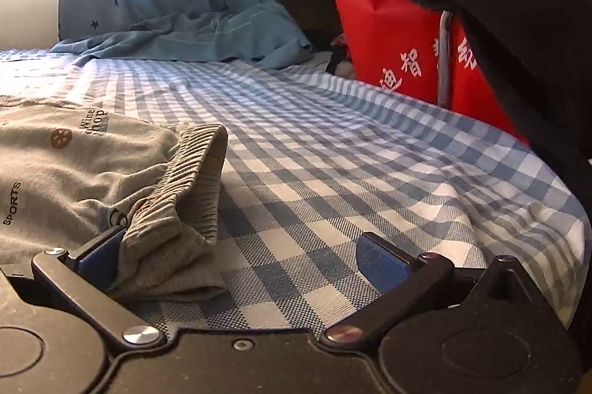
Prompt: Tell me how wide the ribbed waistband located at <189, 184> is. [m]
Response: About 0.034 meters

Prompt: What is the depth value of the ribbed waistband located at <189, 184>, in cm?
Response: About 15.1 centimeters

